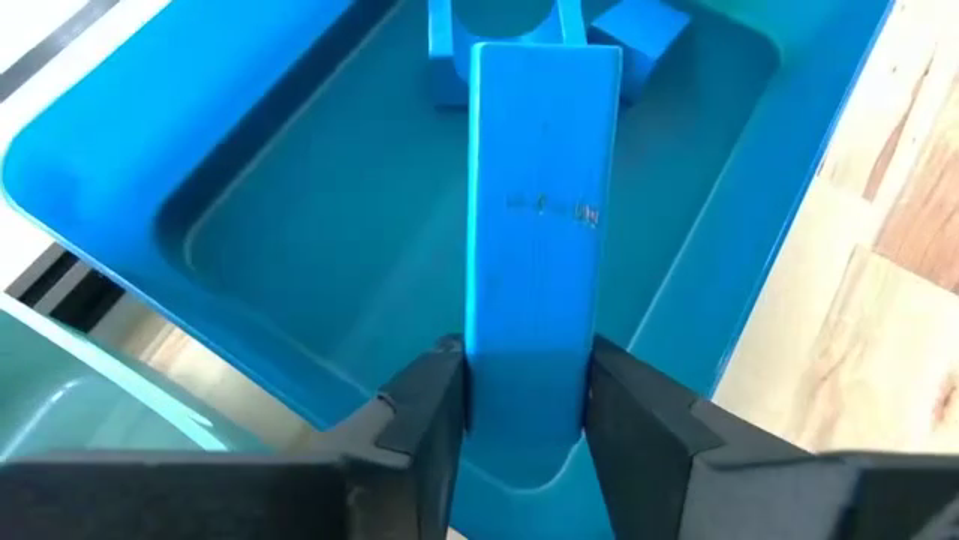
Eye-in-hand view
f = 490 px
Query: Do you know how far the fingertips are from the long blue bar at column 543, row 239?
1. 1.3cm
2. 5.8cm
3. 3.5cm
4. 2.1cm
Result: 3
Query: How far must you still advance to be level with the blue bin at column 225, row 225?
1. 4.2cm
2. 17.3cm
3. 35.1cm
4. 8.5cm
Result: 4
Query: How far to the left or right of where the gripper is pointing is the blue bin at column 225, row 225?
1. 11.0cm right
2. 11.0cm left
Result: 2
